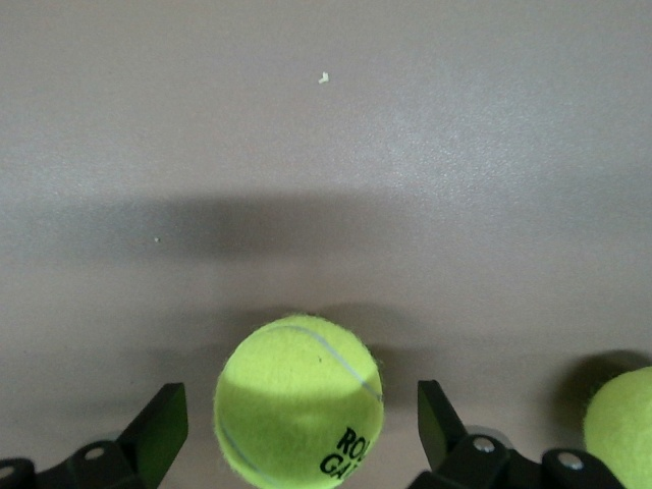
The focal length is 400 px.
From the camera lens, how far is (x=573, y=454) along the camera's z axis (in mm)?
96

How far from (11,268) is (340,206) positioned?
16.2 cm

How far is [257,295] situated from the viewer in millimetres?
186

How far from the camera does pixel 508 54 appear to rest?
166mm

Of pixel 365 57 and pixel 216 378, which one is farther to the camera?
pixel 216 378

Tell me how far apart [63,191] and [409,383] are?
0.612 feet

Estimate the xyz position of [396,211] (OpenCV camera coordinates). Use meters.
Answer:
(0.031, -0.016, 0.177)

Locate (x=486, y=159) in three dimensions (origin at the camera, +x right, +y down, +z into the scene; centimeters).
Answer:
(6.9, -3.8, 17.3)

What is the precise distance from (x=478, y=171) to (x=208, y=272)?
13.1 centimetres

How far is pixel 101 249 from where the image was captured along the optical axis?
0.19 meters

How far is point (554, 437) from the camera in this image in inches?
7.42

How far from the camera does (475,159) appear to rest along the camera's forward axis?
0.17 m

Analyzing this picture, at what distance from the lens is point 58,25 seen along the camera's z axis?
17.3 centimetres

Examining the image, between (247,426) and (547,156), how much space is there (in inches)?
6.46

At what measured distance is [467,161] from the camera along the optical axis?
0.17 metres

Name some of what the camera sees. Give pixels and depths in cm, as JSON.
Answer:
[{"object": "ball", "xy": [299, 400], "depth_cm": 13.2}]
